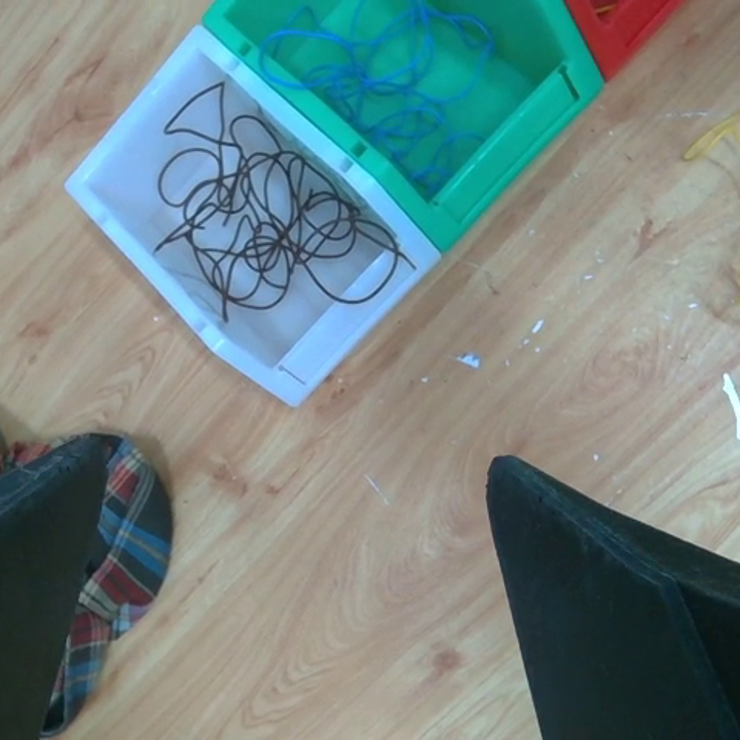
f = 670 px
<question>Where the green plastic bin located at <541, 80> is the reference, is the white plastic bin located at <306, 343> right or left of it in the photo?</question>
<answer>left</answer>
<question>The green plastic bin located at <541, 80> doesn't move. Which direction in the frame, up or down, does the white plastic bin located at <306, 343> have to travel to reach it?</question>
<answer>up</answer>
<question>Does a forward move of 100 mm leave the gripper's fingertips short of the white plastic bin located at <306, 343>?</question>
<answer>Yes</answer>
